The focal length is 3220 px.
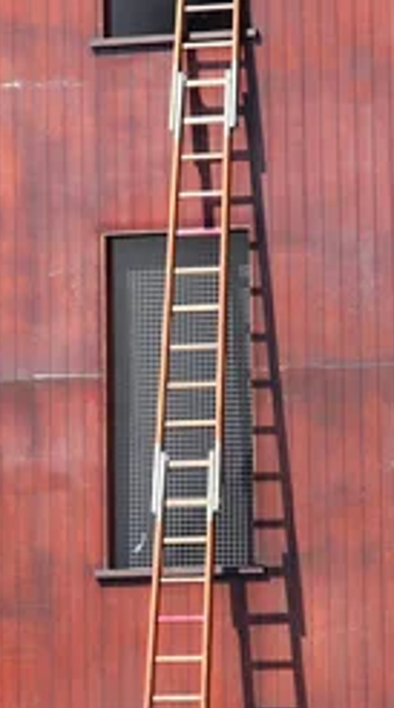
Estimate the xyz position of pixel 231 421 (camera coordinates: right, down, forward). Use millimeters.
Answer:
(248, 484, 23135)

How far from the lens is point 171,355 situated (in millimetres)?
23254

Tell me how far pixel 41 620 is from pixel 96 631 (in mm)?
411

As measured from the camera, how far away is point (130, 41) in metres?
23.5

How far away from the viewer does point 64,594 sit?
23.1 meters

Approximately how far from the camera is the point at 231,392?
912 inches

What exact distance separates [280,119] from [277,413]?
83.9 inches

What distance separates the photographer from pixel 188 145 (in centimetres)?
2338

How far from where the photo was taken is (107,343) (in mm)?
23338

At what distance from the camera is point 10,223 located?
23.6 m

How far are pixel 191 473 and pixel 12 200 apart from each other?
244cm

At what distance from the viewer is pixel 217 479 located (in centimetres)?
2266

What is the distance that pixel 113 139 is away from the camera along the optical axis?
23.6m

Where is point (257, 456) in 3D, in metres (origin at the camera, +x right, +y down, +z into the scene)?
(0.43, 0.73, 23.03)

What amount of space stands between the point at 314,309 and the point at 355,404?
74cm

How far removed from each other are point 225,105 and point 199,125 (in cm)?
31

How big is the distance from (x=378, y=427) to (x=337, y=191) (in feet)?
5.66

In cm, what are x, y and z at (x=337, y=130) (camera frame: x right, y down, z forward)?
(101, -159, 2323)
